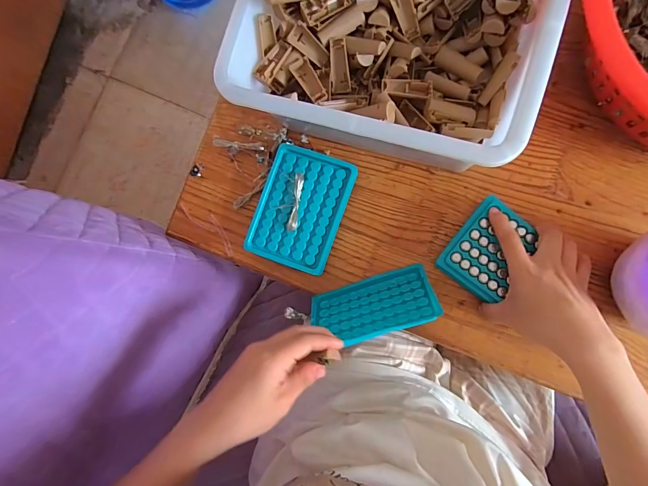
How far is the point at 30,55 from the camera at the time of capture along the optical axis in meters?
1.133

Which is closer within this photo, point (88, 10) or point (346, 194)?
point (346, 194)

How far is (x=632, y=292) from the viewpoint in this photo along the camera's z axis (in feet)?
0.949

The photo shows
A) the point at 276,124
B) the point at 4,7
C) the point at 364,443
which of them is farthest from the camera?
the point at 4,7

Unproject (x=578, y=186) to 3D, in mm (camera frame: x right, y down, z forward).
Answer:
(280, -61, 368)

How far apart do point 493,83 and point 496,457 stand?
1.244 ft

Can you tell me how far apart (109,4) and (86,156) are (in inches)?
18.28

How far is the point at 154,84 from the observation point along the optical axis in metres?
1.087

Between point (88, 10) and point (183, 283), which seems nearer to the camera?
point (183, 283)

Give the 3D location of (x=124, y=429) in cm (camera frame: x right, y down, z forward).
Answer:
(-22.3, 21.0, 40.4)

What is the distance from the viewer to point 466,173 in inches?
15.54

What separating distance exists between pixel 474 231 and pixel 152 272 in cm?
33.5

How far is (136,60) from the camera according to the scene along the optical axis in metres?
1.109

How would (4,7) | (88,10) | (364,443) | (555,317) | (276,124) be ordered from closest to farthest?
(555,317)
(364,443)
(276,124)
(4,7)
(88,10)

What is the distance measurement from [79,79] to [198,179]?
98.8cm

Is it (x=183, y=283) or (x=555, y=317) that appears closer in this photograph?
(x=555, y=317)

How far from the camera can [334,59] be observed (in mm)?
368

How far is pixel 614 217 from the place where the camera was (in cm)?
35.6

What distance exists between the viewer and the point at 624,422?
0.802 feet

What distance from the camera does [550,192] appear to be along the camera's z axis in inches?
14.70

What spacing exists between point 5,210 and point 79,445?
23.7 centimetres

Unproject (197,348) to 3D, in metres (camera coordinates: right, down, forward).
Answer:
(-0.167, 0.141, 0.473)

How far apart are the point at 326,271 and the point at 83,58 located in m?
1.185
